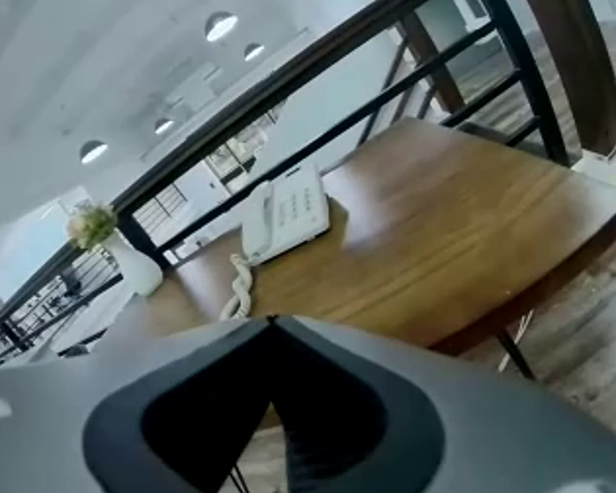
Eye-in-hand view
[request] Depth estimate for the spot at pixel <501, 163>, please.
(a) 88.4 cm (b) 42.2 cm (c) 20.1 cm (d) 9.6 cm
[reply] (b)
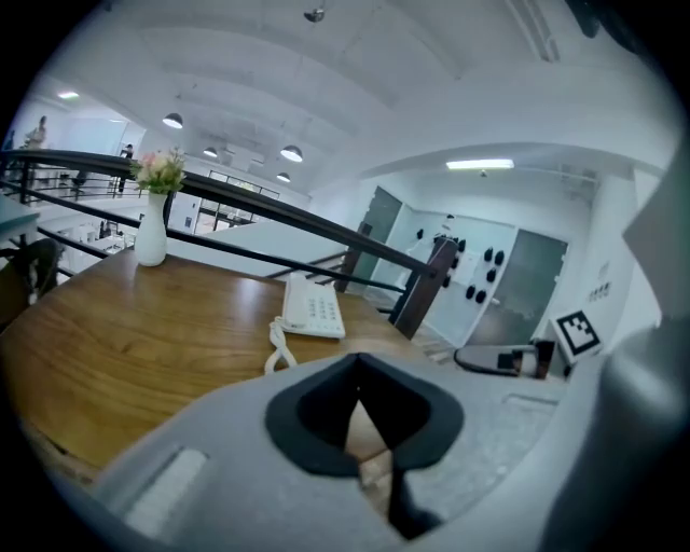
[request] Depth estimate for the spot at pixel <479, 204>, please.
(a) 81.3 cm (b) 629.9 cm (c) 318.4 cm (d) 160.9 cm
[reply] (c)
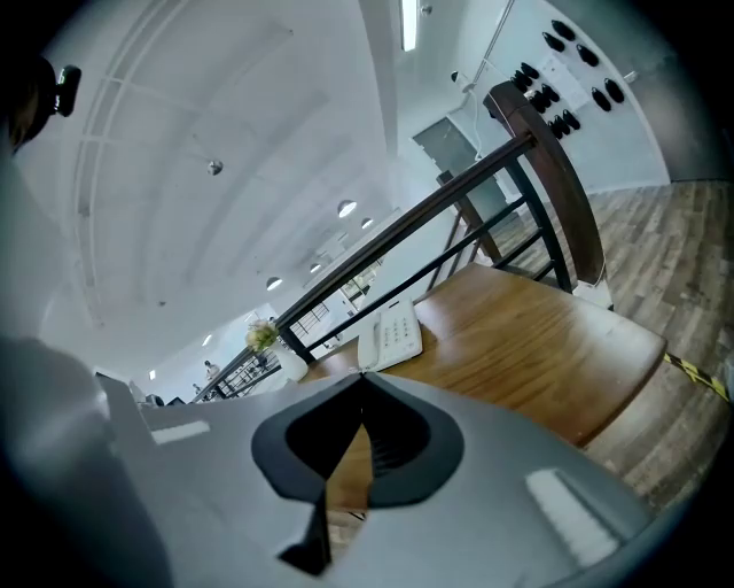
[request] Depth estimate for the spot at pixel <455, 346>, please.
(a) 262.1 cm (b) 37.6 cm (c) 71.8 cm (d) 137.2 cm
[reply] (b)
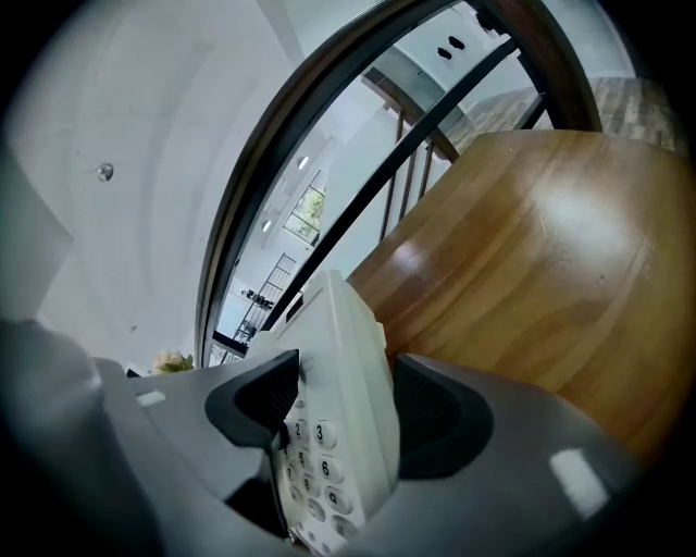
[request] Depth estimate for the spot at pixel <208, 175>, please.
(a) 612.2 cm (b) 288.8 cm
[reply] (b)
